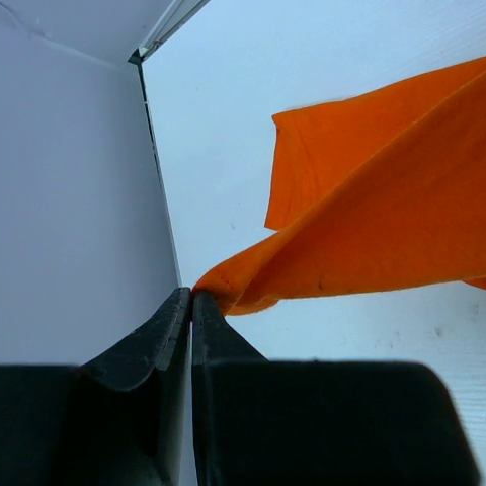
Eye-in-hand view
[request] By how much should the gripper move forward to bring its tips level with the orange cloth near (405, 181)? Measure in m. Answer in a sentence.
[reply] Looking down the gripper's axis, the fingertips are behind the orange cloth near (405, 181) by 0.095 meters.
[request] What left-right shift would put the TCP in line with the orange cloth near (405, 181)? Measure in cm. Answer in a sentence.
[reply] Lining my fingers up with the orange cloth near (405, 181) takes a sideways move of 12.0 centimeters to the right.
